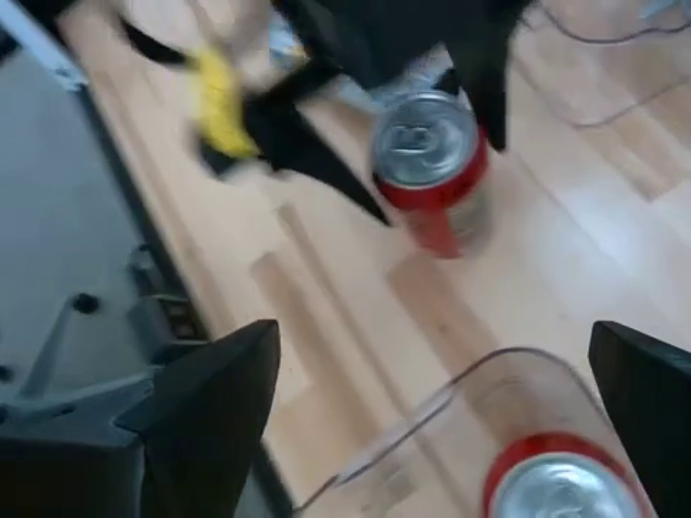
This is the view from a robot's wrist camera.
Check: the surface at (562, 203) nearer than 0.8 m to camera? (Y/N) Y
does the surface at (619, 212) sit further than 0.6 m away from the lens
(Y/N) N
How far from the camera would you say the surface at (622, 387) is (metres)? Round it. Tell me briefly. Approximately 0.09 m.
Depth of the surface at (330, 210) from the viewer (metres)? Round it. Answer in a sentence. It's roughly 0.38 m from the lens.
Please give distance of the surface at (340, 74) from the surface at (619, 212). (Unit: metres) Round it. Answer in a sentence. I get 0.22 m.
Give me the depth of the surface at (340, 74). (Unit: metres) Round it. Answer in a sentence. That's 0.21 m.
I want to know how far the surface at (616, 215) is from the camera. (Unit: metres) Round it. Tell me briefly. 0.30 m.
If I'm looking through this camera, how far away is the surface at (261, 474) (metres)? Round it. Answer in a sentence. Its depth is about 0.35 m.
